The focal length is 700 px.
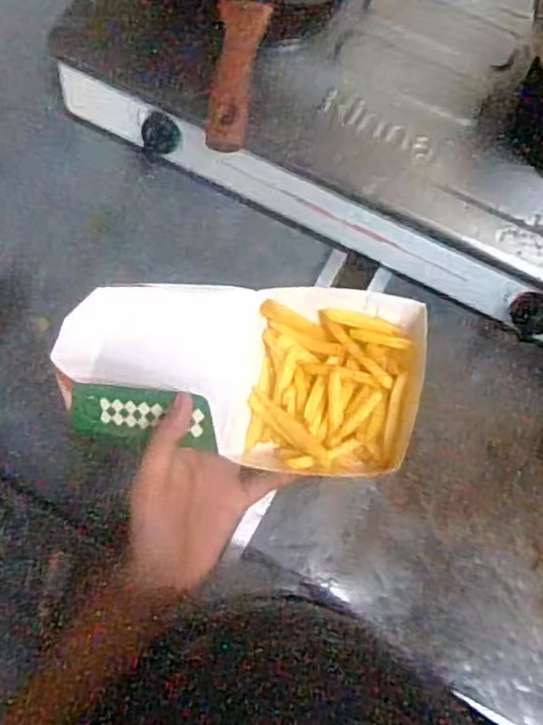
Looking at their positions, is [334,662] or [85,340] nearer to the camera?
[85,340]

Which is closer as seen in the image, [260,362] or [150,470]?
[150,470]

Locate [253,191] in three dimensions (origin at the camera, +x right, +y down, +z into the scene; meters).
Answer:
(-0.019, -0.183, 0.747)

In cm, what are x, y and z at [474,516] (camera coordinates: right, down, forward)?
(20.2, 15.4, 70.4)

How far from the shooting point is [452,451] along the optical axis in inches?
28.31

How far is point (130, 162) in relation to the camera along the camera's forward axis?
746mm

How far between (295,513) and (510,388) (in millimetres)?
250

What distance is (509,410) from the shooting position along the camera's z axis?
713 millimetres

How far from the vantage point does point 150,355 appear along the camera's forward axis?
1.608 ft

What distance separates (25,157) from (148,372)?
1.335 ft

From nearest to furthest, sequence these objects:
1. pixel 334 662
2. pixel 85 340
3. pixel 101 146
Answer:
pixel 85 340 < pixel 334 662 < pixel 101 146

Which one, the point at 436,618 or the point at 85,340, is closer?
the point at 85,340

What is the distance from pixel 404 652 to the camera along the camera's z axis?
674 mm

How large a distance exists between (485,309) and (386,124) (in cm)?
20.6

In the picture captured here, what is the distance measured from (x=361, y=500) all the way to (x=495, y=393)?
0.17m

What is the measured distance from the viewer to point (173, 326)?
1.593ft

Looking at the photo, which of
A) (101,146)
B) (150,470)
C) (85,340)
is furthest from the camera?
(101,146)

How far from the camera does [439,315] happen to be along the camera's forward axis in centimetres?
73.1

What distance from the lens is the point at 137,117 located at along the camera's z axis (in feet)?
2.40

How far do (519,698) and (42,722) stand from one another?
0.45m

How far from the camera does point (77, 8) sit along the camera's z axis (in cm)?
70.9

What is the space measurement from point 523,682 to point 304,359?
415mm

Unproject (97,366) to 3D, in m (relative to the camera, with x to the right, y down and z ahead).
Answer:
(-0.123, 0.003, 0.487)
